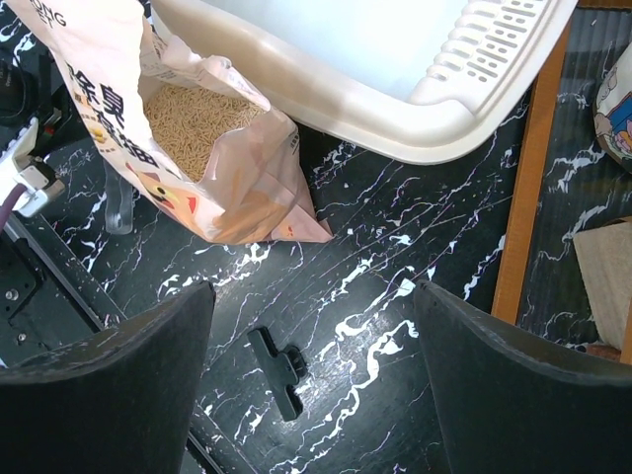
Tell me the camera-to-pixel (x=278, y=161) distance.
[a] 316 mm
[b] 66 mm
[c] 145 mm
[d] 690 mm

[a]

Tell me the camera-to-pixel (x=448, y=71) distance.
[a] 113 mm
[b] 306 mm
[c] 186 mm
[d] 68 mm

[b]

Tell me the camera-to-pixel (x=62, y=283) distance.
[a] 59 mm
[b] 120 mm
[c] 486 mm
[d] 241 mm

[c]

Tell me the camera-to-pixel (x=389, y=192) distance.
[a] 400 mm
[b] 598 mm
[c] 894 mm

[a]

